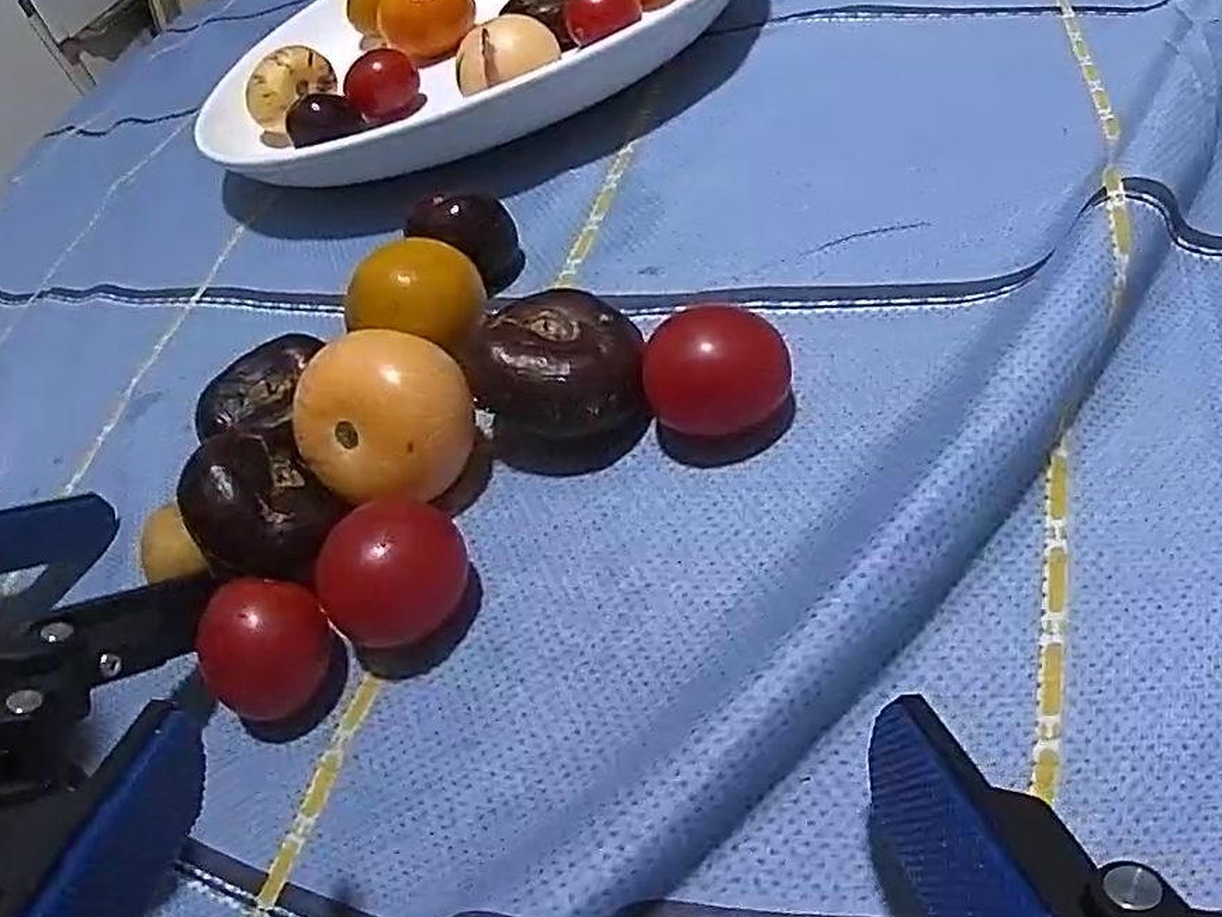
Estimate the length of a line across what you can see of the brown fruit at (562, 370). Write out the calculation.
Actual size ~ 3.9 cm
Opposite edges: (471, 384), (642, 359)
Size in pixels = sqrt((642 - 471)**2 + (384 - 359)**2) = 173 px
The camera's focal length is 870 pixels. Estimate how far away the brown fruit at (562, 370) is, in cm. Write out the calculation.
Depth = focal length * actual size / size in pixels = 870 * 3.9 / 173 = 19.6 cm
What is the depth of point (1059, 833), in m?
0.08
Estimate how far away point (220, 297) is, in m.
0.30
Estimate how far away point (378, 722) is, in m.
0.17
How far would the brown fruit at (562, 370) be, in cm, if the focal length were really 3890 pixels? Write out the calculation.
Depth = focal length * actual size / size in pixels = 3890 * 3.9 / 173 = 87.7 cm
